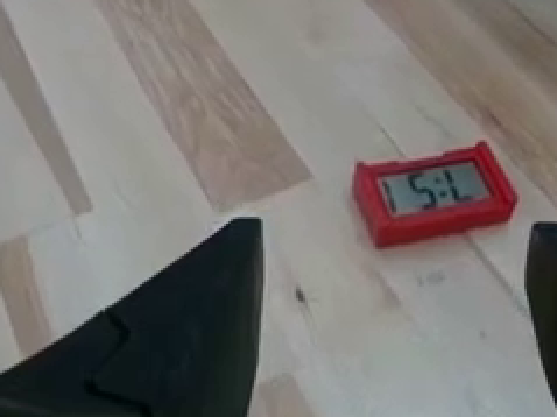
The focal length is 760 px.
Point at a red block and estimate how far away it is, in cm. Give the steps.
Pixel: (432, 194)
Edges: (360, 207), (510, 181)
Size in pixels = √((510 - 360)² + (207 - 181)²) = 152 px
Actual size ≈ 6.4 cm
Depth = focal length · actual size / size in pixels = 760 · 6.4 / 152 = 32.0 cm
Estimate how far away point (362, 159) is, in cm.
34.0
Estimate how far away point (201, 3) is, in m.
0.409
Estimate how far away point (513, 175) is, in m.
0.341
